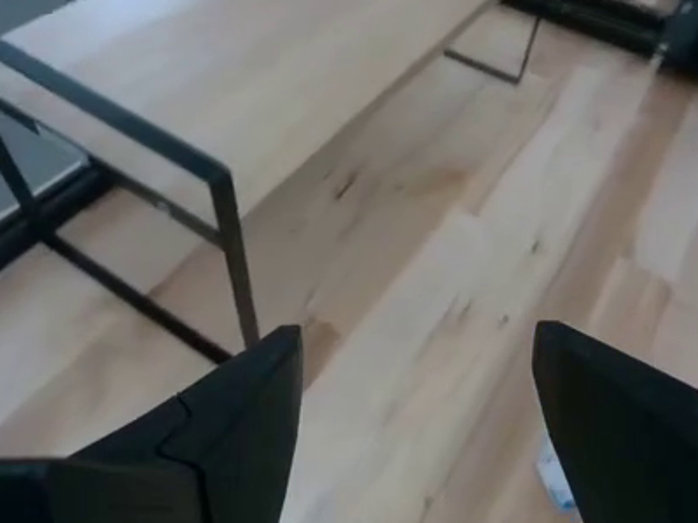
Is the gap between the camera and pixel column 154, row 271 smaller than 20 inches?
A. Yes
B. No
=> A. Yes
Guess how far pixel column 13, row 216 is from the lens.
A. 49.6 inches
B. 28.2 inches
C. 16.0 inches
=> C. 16.0 inches
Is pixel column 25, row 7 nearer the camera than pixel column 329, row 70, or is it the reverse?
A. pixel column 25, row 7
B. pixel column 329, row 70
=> B. pixel column 329, row 70
